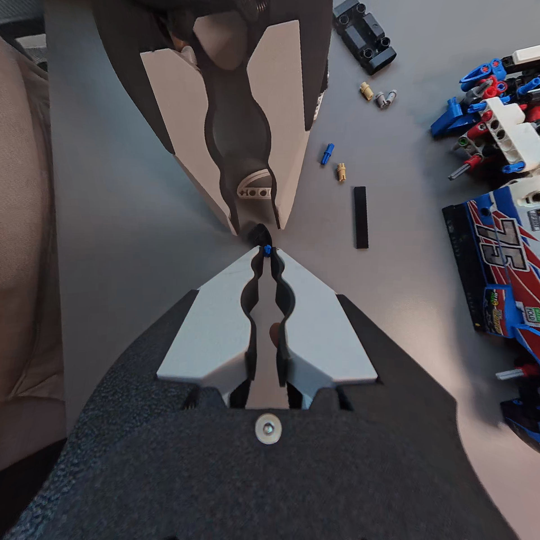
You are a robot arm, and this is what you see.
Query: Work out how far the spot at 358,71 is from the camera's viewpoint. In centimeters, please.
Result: Close to 17.9 cm.
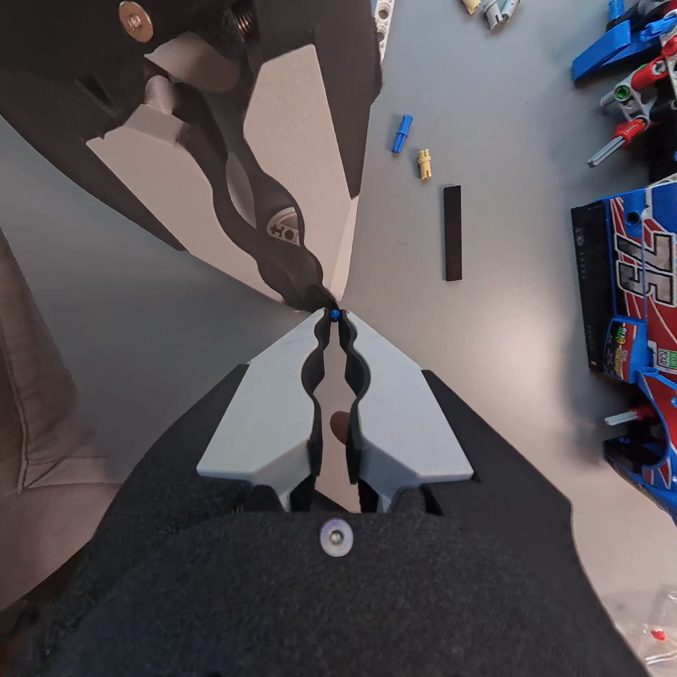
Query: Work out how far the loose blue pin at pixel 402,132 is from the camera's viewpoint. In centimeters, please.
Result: Close to 13.5 cm.
